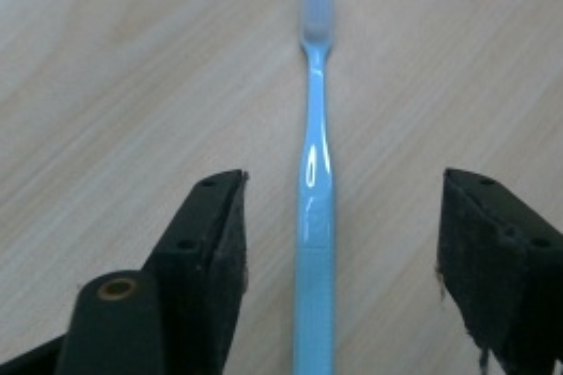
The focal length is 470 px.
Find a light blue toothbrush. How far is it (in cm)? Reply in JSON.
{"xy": [315, 213], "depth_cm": 15.5}
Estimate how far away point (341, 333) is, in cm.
14.9
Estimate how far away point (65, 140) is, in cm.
16.4
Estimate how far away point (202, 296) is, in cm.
7.0
